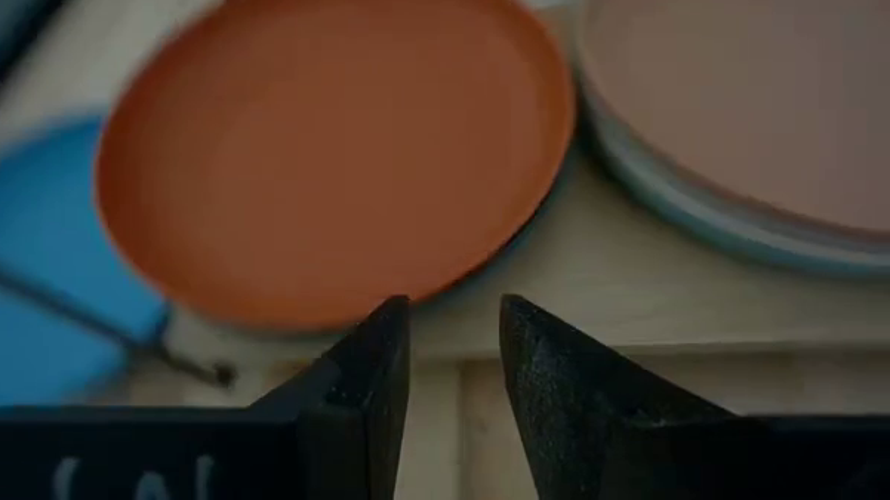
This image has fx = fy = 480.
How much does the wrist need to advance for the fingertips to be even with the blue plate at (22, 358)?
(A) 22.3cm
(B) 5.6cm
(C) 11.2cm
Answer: (C) 11.2cm
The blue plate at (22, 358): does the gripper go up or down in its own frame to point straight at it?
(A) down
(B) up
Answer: (A) down
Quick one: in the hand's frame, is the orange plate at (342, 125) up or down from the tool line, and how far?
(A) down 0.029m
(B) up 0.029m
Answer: (B) up 0.029m
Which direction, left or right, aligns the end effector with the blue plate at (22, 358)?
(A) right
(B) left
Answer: (B) left
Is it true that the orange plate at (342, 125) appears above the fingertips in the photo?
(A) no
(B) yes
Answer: (B) yes
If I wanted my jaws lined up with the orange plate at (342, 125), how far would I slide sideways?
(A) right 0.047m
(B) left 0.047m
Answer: (B) left 0.047m
